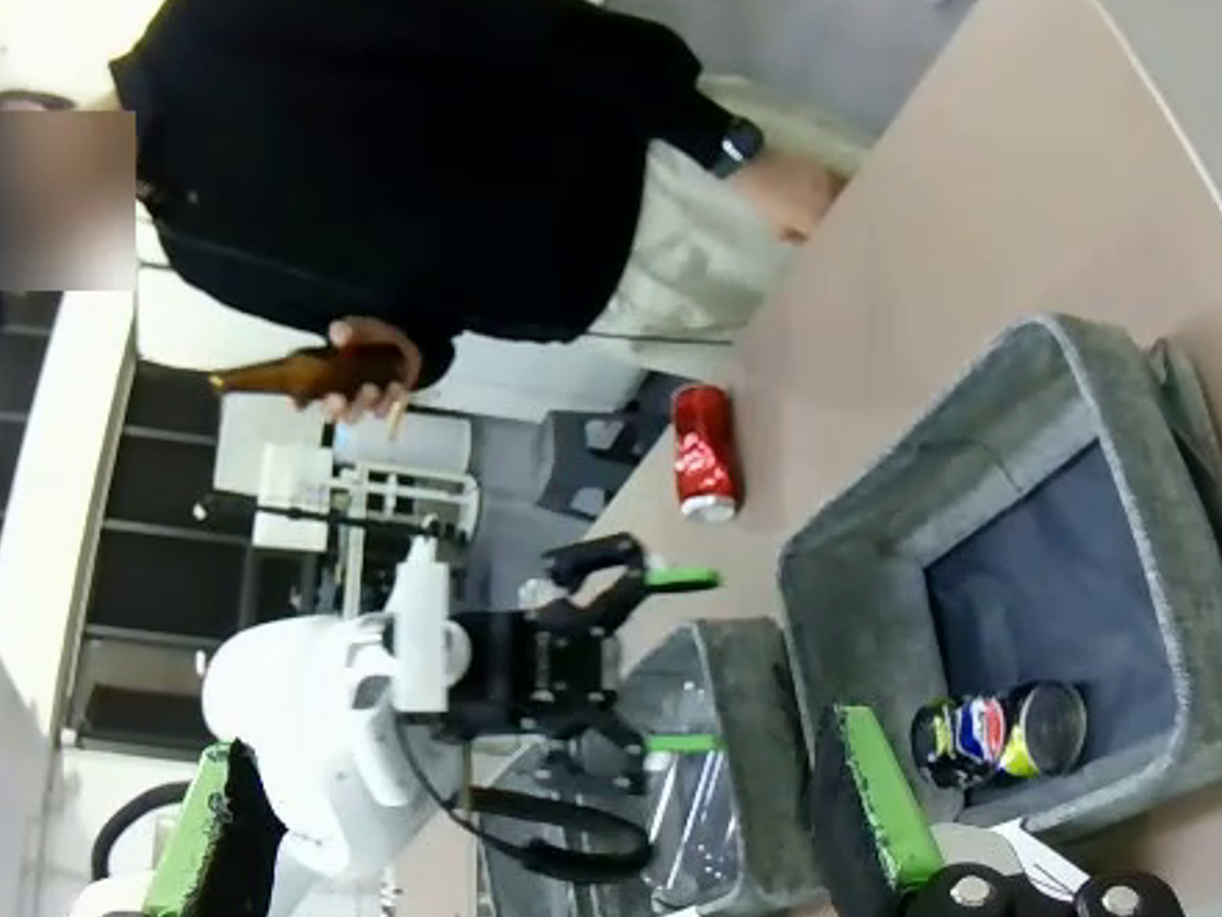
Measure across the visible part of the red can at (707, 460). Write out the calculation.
Actual size ≈ 12.7 cm
Edge pixels: (704, 386), (711, 518)
Apparent size = √((711 − 704)² + (518 − 386)²) = 132 px
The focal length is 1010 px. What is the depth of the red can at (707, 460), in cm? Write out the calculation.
Distance = focal length × actual size / apparent size = 1010 × 12.7 / 132 = 97.2 cm
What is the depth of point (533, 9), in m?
0.899
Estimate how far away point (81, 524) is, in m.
6.026
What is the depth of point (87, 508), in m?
6.080
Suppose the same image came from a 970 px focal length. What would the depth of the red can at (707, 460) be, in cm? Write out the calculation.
Distance = focal length × actual size / apparent size = 970 × 12.7 / 132 = 93.3 cm
